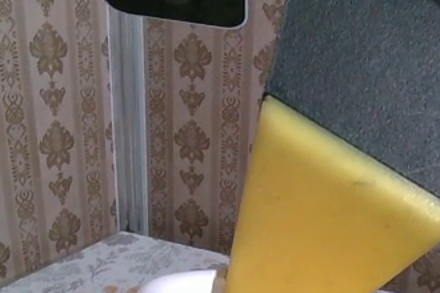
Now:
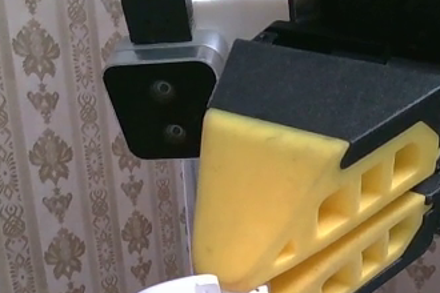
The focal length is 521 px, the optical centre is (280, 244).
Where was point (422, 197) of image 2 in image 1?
moved
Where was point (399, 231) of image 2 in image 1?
moved
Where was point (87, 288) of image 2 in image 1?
out of view
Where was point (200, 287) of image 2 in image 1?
moved
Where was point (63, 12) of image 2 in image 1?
out of view
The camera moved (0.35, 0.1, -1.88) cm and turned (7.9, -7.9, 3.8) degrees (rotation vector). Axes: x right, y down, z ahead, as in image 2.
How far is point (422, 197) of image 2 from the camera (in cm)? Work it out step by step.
Same point in image 1: it moved, so can't triangulate
Estimated depth: about 13.7 cm
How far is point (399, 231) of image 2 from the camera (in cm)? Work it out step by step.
Same point in image 1: it moved, so can't triangulate
Estimated depth: about 14.2 cm
